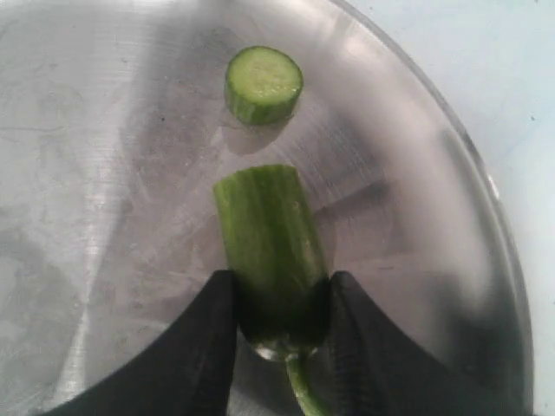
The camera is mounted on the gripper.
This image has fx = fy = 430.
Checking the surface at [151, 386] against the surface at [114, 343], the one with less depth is the surface at [151, 386].
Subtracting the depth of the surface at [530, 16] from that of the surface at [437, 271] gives -0.04 m.
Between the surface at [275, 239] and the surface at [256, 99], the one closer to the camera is the surface at [275, 239].
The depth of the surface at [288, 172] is 0.12 m.
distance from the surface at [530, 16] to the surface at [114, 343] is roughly 0.20 m
